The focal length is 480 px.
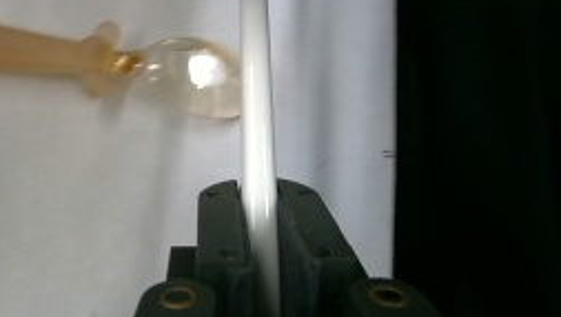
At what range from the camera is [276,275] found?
89 mm

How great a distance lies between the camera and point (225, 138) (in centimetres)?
16.3

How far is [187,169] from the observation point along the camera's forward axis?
15.9 cm

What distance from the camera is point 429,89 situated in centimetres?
20.3

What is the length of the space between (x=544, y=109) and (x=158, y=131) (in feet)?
0.504

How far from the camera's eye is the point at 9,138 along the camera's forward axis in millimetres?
160

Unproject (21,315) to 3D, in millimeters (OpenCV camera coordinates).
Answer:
(-80, 49, 137)

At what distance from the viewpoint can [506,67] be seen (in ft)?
0.703

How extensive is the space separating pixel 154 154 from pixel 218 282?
9.4 cm

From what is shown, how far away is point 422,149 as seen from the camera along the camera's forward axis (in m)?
0.186

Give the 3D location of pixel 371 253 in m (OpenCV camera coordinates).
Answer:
(0.027, 0.029, 0.151)

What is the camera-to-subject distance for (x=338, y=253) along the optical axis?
0.078m

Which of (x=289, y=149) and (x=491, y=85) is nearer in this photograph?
(x=289, y=149)

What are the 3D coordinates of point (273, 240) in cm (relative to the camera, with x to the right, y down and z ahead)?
(-0.2, 1.6, 9.2)

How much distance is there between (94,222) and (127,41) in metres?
0.071

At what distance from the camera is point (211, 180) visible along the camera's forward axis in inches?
6.20

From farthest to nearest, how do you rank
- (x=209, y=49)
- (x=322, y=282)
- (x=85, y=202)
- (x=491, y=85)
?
(x=491, y=85), (x=209, y=49), (x=85, y=202), (x=322, y=282)

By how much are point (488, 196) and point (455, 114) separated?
35 mm

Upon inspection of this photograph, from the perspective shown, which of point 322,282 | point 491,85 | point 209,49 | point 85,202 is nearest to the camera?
point 322,282

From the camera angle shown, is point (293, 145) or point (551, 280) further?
point (551, 280)

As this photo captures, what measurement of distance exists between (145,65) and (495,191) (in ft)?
0.454

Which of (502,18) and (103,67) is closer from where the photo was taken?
(103,67)

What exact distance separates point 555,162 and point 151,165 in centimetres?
15.5
